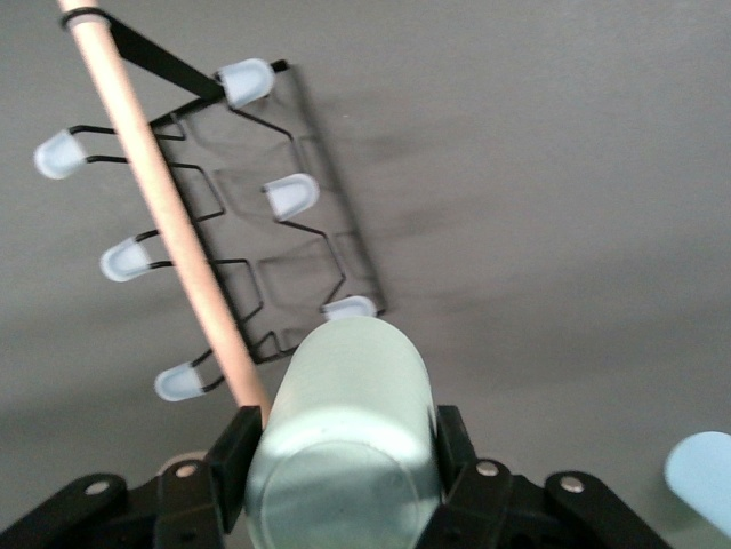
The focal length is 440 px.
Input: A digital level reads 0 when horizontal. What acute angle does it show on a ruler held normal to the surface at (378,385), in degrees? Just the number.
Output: 3
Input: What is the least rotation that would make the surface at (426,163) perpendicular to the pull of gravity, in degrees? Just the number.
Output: 0
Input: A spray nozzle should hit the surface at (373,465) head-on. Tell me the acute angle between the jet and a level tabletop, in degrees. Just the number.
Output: 87
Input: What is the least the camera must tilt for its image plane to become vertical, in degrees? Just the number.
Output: 80
